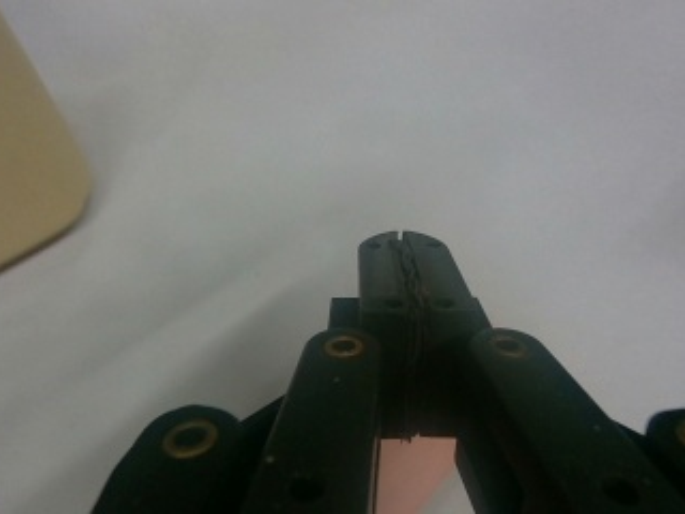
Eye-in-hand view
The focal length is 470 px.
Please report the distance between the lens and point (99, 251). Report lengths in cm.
15.6 cm

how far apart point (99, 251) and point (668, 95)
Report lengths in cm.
26.4 cm

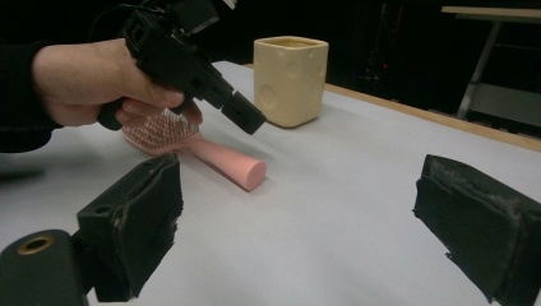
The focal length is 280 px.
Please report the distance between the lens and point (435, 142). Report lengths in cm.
36.5 cm

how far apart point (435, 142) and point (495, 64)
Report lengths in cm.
142.3 cm

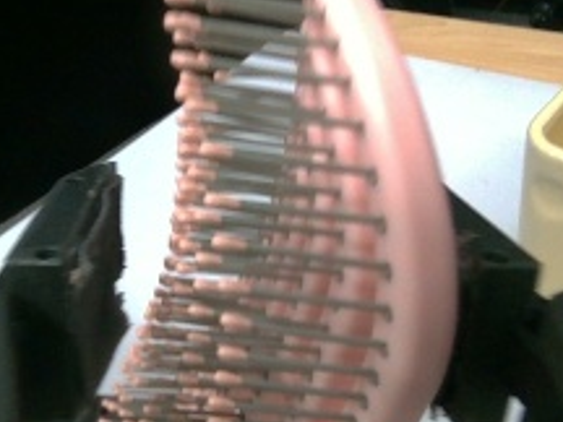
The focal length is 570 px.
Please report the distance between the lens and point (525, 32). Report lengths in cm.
51.0 cm

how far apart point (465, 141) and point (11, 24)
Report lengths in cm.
90.2 cm

